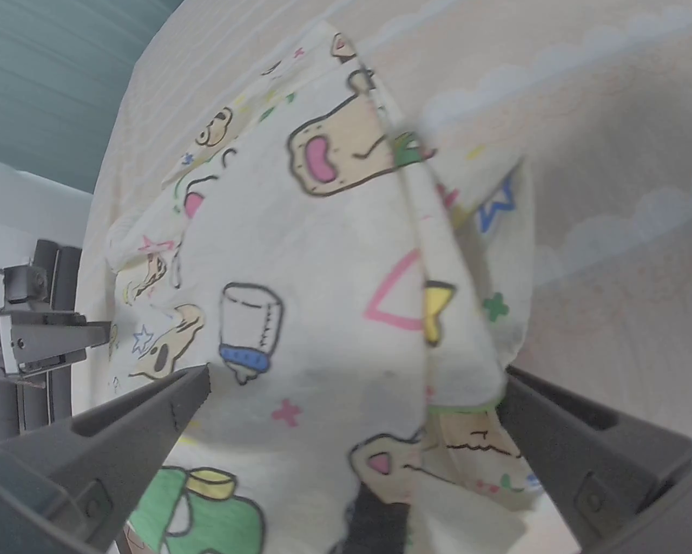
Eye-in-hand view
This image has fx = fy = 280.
<question>Pick the nearer of the point at 164,438 and the point at 467,132. Answer in a sentence.</question>
<answer>The point at 164,438 is nearer the lens.</answer>
<question>For this image, determine the depth of the point at 256,70. Measure in cm. No need to be exact. Tell me briefly.</question>
<answer>About 20 cm from the camera.</answer>
<question>I'm wondering how far the point at 408,86 is from the point at 557,115. Measure in cm. No need to be exact. Tell me briefly.</question>
<answer>Somewhere around 7 cm.</answer>
<question>how far past the point at 557,115 is the point at 439,15, depth-wise
Measure in cm. No need to be exact. Answer in a sentence.</question>
<answer>It's 3 cm farther away.</answer>
<question>Give me the range from the camera to the point at 133,87. Measure in cm. No need to be exact. Tell me briefly.</question>
<answer>Approximately 61 cm.</answer>
